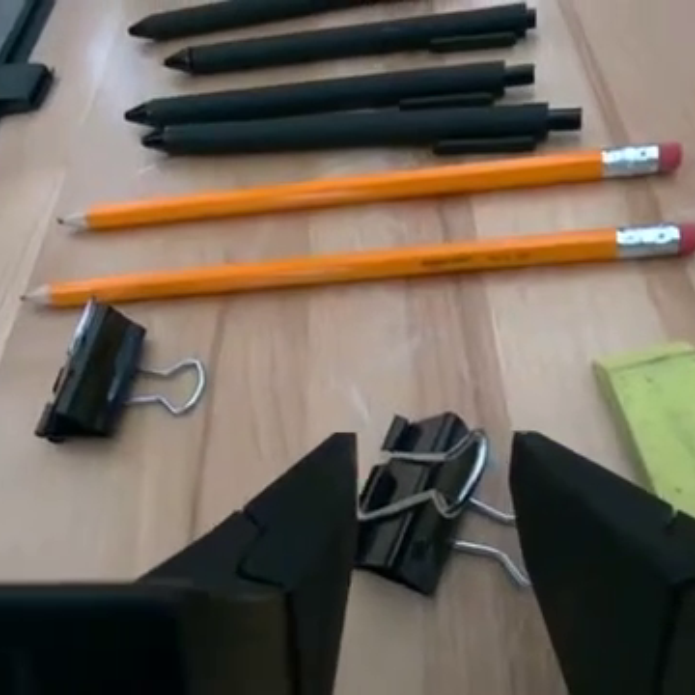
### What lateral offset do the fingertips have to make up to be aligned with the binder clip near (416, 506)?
left 0.2 cm

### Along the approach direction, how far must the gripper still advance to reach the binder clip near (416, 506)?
approx. 0.7 cm

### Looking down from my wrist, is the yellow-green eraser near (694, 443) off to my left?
no

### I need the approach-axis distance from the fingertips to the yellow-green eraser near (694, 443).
approx. 1.2 cm

